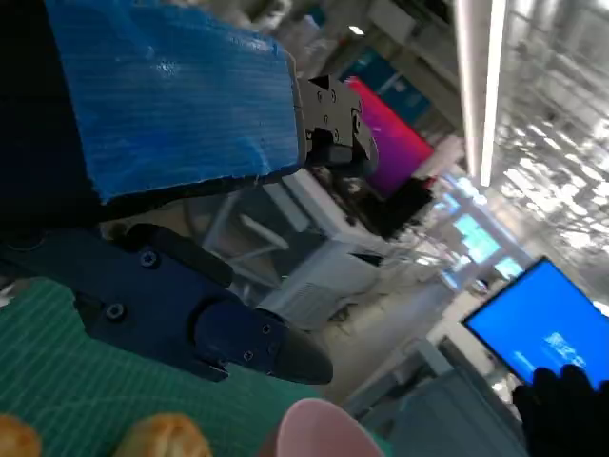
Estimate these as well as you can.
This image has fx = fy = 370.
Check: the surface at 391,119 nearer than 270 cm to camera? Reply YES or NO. YES.
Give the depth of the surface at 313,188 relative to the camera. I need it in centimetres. Approx. 164.7 cm.
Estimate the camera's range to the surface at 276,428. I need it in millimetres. Approx. 329 mm.
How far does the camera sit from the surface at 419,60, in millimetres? Approx. 5457 mm.
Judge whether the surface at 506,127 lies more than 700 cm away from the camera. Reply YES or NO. NO.
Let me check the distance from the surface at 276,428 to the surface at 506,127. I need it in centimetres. Approx. 558.8 cm.
